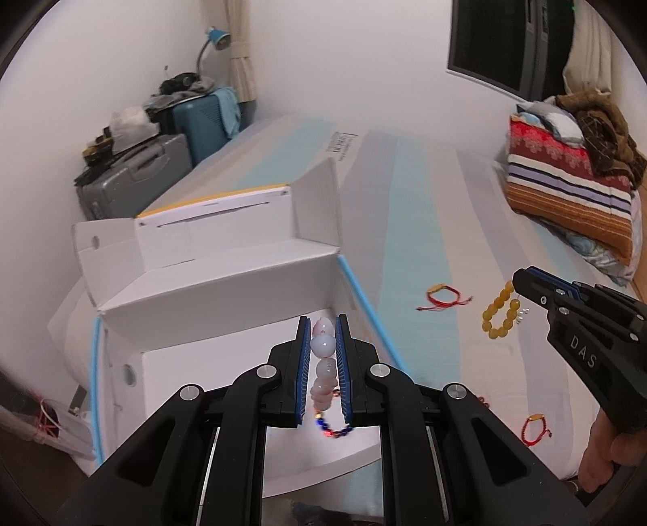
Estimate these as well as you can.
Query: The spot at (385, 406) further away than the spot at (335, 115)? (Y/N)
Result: N
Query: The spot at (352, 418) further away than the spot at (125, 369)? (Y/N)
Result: N
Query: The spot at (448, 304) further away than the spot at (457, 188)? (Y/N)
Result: N
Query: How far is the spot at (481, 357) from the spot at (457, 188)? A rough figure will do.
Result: 0.66 meters
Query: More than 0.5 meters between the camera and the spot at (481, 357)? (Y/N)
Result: N
